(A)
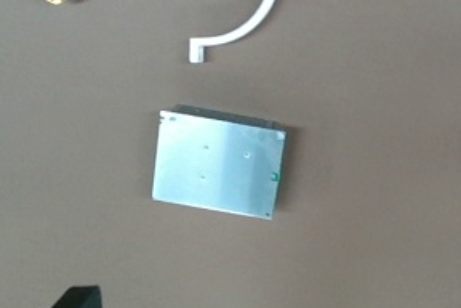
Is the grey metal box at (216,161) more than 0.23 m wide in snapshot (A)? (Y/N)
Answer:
N
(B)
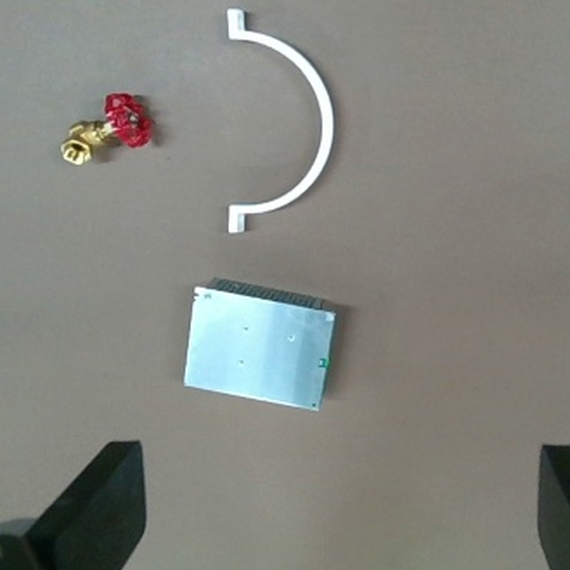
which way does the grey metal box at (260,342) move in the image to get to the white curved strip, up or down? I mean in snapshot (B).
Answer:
Up
